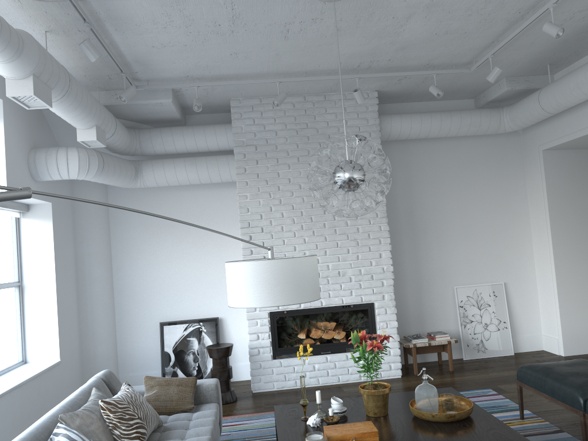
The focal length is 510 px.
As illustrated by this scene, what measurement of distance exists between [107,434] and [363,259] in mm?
3402

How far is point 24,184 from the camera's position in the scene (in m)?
4.53

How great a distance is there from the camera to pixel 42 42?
3.89m

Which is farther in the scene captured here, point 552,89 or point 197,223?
point 197,223

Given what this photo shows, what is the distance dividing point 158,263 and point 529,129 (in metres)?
4.83

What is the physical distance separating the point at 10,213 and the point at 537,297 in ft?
19.8

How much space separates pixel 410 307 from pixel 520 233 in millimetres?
1691

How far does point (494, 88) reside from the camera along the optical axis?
5958mm

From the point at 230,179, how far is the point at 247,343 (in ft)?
6.44

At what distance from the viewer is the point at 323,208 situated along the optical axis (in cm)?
336

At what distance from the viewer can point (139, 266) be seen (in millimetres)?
6025

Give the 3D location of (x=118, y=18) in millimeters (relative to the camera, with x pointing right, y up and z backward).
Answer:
(-1245, 1428, -3602)

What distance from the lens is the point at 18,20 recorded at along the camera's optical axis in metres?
3.51

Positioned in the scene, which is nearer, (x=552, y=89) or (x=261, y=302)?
(x=261, y=302)

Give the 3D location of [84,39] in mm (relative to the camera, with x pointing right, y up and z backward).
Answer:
(-1604, 1384, -3891)

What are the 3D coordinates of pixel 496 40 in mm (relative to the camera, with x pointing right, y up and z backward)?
(1825, 1619, -4579)

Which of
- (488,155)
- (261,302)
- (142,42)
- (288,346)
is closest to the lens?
(261,302)

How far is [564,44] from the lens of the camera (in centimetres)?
481

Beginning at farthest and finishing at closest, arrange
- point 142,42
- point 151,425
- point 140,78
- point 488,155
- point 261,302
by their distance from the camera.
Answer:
1. point 488,155
2. point 140,78
3. point 142,42
4. point 151,425
5. point 261,302

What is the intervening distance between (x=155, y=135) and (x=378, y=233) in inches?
106

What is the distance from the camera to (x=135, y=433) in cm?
295

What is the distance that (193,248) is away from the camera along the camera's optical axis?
20.0 ft

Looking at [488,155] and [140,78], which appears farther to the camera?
[488,155]
